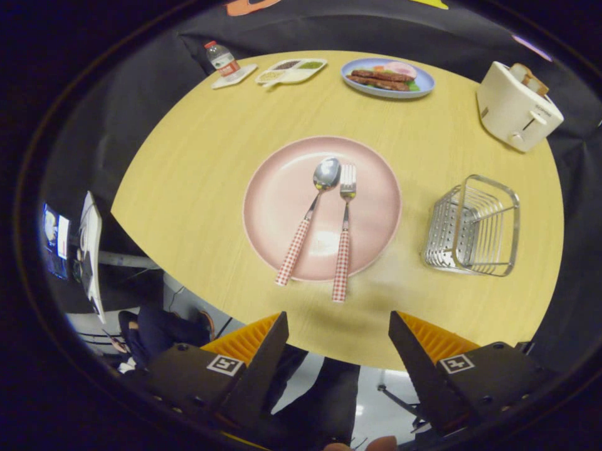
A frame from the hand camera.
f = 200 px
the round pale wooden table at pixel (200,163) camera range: 33.7 cm
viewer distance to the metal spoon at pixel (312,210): 24.5 cm
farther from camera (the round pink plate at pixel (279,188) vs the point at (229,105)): the point at (229,105)
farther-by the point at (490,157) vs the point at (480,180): 7.6 cm
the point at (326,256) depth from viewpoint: 23.3 cm
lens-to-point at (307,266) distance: 23.1 cm
